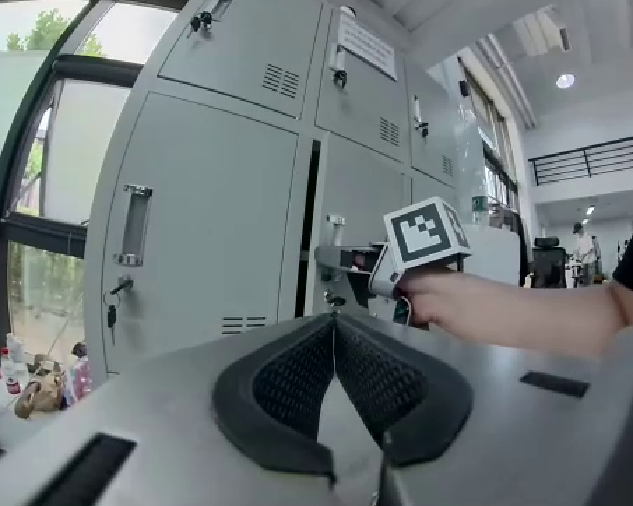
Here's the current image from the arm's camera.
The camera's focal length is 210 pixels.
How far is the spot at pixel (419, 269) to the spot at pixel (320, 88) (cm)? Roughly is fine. Roughly 39 centimeters in a straight line.
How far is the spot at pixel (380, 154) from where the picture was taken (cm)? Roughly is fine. Roughly 44 centimeters.
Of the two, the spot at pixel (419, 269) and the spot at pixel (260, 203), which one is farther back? The spot at pixel (260, 203) is further.
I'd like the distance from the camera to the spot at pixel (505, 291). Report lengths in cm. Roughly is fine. I'd estimate 17 centimeters.
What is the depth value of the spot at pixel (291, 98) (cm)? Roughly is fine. About 32 centimeters from the camera.
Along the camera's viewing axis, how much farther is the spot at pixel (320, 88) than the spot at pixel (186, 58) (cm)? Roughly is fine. By about 12 centimeters.
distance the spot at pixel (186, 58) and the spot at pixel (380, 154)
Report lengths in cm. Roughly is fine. Approximately 44 centimeters.
